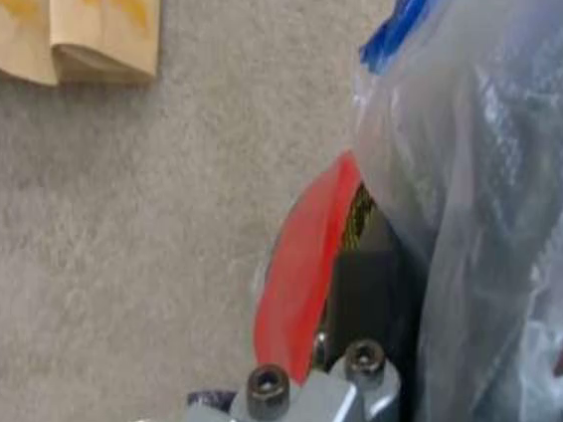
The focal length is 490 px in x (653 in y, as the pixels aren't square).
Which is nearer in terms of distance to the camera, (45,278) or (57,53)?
(57,53)

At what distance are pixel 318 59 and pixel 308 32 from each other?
20 mm

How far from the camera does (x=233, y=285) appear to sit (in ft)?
1.35

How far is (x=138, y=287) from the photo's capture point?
40.6 cm

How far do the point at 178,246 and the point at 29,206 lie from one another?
11.3 centimetres

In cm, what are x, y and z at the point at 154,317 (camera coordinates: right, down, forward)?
(-9.8, 6.4, 40.4)

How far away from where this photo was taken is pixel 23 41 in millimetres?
369

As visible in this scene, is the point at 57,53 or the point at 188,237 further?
the point at 188,237

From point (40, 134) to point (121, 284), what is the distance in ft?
0.35

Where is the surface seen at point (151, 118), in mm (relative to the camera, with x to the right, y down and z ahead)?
(-104, -56, 424)

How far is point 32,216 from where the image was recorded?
1.340ft

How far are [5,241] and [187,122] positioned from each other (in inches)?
5.96

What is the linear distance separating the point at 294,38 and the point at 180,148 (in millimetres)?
124

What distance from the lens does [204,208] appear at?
41.7cm

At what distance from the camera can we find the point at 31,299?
0.40 m

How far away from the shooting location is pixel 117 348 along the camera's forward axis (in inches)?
15.71

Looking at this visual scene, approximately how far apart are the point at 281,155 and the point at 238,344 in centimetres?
12.5

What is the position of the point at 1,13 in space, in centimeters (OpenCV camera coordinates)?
(-18.7, -10.0, 36.8)

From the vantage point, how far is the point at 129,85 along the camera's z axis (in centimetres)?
42.6

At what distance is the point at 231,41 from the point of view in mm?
437
